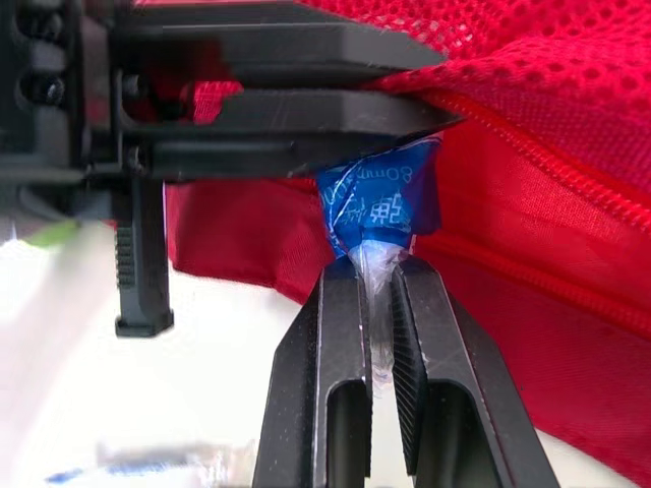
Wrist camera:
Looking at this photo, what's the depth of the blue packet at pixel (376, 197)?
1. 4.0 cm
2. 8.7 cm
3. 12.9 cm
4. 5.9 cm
2
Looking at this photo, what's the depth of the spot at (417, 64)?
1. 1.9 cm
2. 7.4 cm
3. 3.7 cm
2
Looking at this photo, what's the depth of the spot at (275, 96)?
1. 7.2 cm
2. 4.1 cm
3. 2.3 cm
1
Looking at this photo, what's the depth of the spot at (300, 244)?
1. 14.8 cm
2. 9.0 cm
1
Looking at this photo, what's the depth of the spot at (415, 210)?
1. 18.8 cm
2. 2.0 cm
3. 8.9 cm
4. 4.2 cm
3
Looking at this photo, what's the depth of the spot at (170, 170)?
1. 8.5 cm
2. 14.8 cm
1
